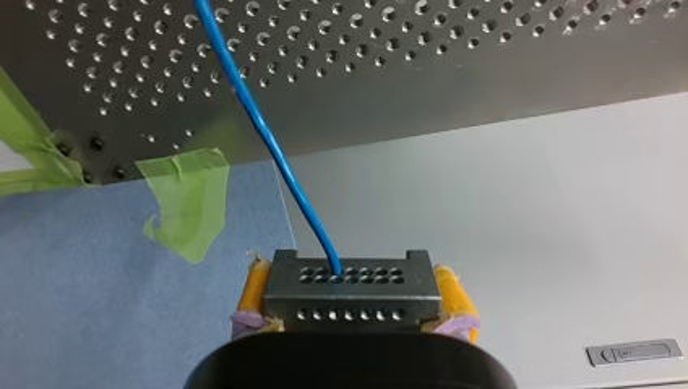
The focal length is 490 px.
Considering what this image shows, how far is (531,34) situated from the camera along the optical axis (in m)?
0.31

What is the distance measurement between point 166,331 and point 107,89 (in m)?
0.35

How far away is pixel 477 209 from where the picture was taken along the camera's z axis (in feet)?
2.20

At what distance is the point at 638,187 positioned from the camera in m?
0.61

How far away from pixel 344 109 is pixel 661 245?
21.22 inches

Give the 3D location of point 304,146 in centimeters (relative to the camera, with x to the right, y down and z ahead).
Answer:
(-3.2, -4.8, 37.6)

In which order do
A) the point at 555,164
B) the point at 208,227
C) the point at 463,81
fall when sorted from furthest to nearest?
the point at 555,164, the point at 208,227, the point at 463,81

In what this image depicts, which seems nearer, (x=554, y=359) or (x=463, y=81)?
(x=463, y=81)

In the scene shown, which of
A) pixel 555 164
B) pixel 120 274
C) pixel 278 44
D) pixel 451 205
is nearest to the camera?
pixel 278 44

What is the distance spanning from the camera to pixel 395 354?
79mm

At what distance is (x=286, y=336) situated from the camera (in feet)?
0.27

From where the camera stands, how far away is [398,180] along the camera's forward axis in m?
0.65

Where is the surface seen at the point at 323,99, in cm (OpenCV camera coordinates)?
(-1.6, -7.7, 34.6)

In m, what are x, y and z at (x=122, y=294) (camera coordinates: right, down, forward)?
(-0.261, 0.100, 0.571)

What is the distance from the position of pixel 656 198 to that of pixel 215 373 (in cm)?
68.5

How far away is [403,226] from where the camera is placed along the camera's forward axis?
694 mm

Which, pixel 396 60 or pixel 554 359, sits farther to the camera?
pixel 554 359

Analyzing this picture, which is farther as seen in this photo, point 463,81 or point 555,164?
point 555,164

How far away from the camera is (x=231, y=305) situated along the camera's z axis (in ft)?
1.96

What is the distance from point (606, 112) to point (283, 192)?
15.22 inches

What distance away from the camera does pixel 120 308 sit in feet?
1.90

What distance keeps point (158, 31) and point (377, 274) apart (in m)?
0.26

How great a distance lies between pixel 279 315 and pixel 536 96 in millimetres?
294
